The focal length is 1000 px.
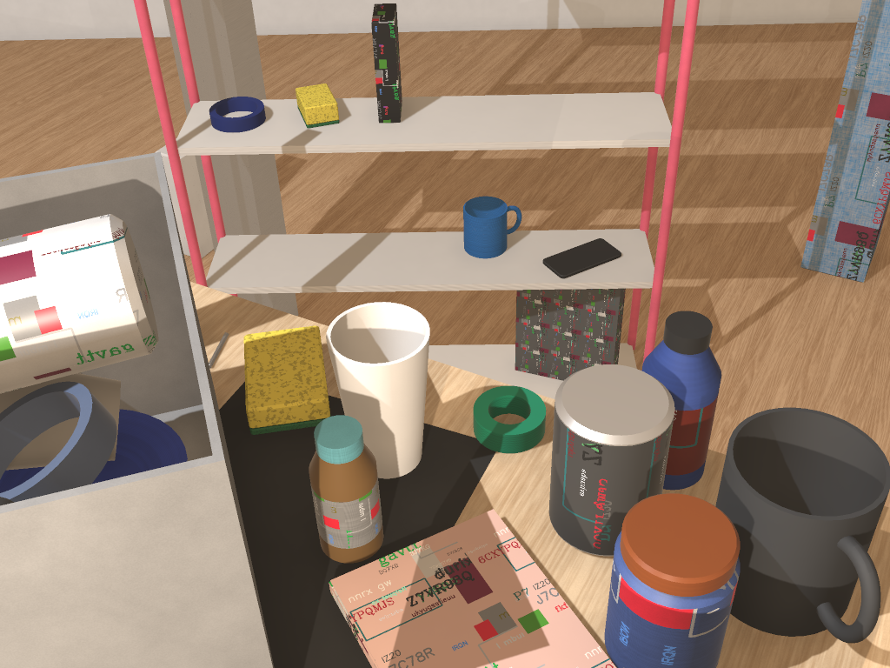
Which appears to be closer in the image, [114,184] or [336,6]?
[114,184]

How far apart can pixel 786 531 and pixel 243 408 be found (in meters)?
0.42

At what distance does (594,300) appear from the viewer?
6.581 ft

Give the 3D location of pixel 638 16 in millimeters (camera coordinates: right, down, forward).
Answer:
(720, -1180, 3731)

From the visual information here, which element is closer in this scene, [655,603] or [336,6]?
[655,603]

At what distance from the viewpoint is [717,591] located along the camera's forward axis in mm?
533

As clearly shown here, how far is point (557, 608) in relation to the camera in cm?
61.9

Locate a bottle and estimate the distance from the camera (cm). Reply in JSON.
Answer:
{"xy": [345, 491], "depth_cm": 62.3}

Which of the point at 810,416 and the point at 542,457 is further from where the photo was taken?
the point at 542,457

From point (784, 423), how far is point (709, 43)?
10.734 feet

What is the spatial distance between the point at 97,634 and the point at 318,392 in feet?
1.02

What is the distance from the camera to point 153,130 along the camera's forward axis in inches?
125.65

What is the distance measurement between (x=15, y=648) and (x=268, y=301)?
6.049 feet

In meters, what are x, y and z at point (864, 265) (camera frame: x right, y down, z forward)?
(1.009, -0.164, 2.409)

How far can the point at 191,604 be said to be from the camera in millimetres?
482

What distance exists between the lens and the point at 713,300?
2.40 m

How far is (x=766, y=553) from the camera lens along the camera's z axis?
577mm

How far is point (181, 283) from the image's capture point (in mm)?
540
